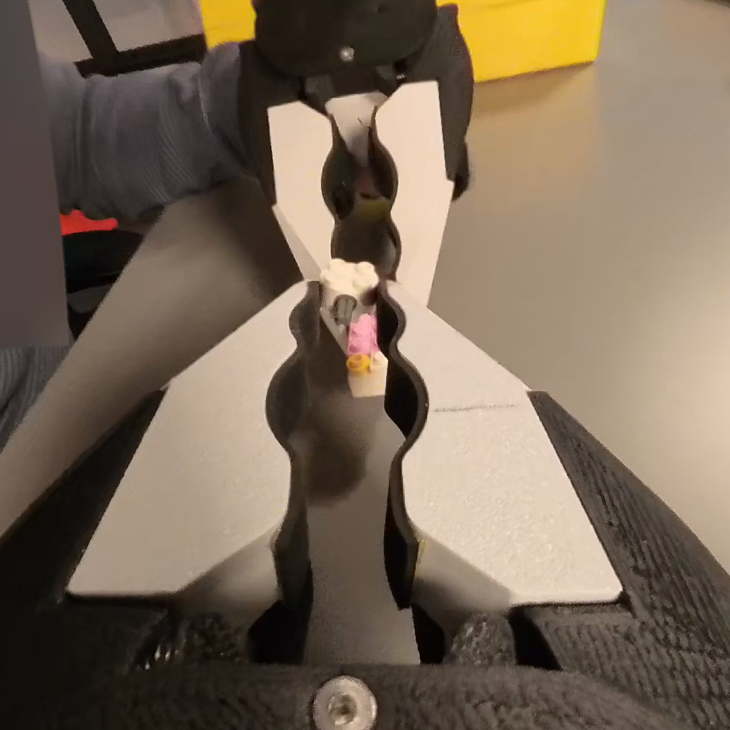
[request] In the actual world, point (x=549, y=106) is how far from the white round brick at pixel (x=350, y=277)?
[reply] 28 cm
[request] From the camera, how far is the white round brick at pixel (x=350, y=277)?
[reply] 15 cm
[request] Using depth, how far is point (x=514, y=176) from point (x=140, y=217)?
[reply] 26 cm
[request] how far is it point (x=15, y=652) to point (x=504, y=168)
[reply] 32 cm
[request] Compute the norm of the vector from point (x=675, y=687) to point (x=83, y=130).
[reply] 41 cm
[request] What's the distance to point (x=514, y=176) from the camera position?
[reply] 30 cm
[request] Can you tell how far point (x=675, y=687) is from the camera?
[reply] 6 cm
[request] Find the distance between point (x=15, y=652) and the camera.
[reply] 6 cm
